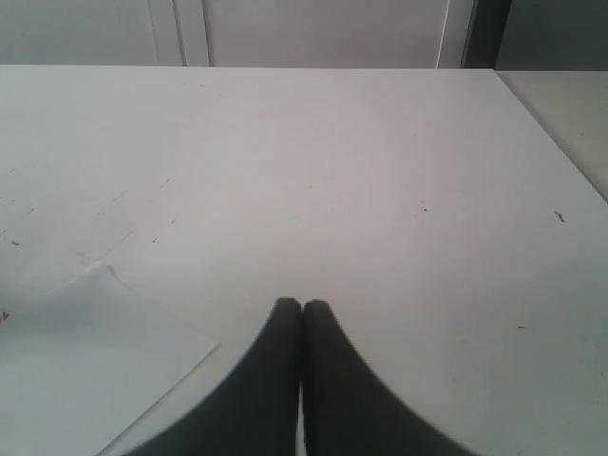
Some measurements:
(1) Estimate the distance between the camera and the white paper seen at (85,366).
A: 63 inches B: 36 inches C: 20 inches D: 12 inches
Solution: D
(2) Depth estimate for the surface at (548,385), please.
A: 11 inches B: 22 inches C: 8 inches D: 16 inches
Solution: A
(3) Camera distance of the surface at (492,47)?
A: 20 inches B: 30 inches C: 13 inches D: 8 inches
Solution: B
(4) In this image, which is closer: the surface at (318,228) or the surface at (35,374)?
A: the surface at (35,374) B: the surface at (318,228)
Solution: A
